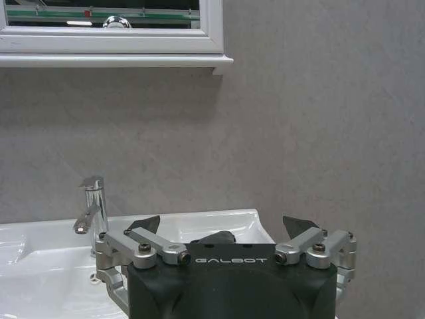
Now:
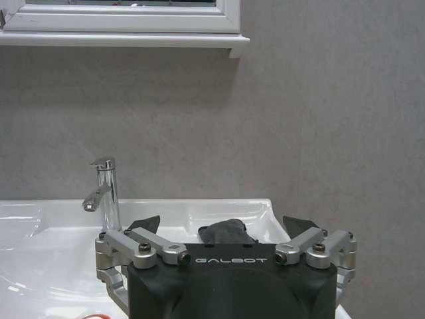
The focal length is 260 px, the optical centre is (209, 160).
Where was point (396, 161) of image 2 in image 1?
[370, 167]
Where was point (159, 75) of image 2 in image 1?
[144, 93]
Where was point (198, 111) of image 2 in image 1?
[184, 127]
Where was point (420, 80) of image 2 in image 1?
[387, 92]
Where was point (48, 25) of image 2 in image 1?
[30, 47]
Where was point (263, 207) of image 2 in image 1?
[250, 218]
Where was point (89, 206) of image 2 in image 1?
[80, 229]
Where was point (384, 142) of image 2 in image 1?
[358, 150]
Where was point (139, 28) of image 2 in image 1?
[125, 49]
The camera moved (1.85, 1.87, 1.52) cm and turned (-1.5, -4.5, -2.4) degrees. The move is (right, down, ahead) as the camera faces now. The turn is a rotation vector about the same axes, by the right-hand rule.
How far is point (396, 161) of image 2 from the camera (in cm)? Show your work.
In image 1: (370, 167)
Lens distortion: small
Without the rotation = (370, 167) rotated by (1.5, 4.5, 2.4) degrees = (399, 168)
Parallax in y = 168 - 161 = 7 px, too small to triangulate
Estimated depth ≈ 65.6 cm
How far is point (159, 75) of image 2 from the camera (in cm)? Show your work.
In image 1: (144, 93)
Lens distortion: small
Without the rotation = (144, 93) rotated by (1.5, 4.5, 2.4) degrees = (168, 85)
Parallax in y = 85 - 75 = 10 px
Pixels from centre = 85 - 160 = -75 px
Depth = (focal length × move down - pixels from centre × move ahead) / parallax = (260 × 1.87 - (-75) × 1.52) / 10 = (486.2 - (-114)) / 10 = 600.2 / 10 = 60.0 cm
